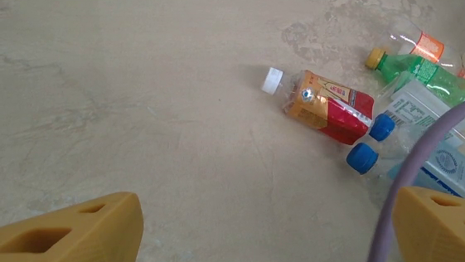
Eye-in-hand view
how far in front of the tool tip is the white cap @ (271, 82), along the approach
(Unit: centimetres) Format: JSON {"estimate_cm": 26.7}
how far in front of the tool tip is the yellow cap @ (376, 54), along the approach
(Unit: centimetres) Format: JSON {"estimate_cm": 38.0}
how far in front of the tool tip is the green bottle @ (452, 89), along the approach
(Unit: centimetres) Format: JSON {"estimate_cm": 32.9}
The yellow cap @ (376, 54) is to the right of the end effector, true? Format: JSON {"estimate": true}
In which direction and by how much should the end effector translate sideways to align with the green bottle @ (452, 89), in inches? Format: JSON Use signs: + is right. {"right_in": 10.2}
